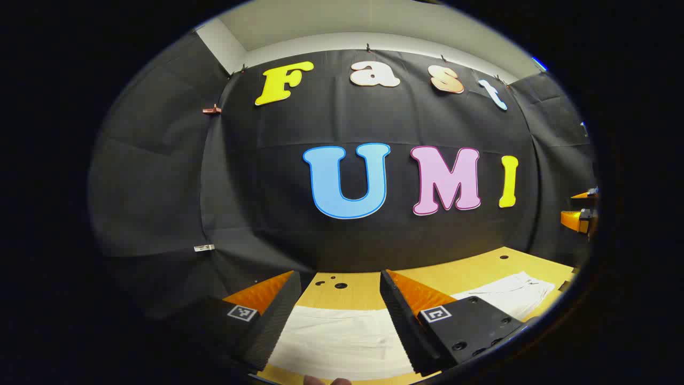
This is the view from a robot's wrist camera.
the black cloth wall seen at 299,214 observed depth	63.2 cm
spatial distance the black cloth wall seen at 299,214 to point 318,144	30.5 cm
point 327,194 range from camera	60.6 cm
